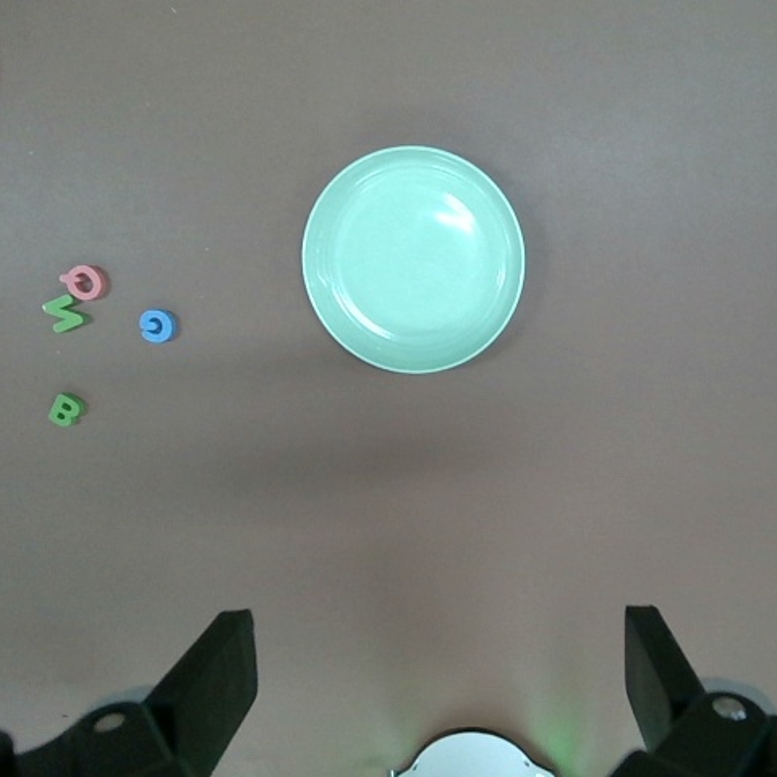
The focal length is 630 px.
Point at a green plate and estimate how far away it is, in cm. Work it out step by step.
Location: (415, 243)
Edge pixels: (413, 148), (413, 373)
Size in the image = 373 - 148 = 225 px
Real size ≈ 19.8 cm
Distance = focal length * real size / size in the image = 630 * 19.8 / 225 = 55.4 cm
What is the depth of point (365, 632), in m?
0.671
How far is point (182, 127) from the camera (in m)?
0.557
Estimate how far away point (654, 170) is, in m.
0.555
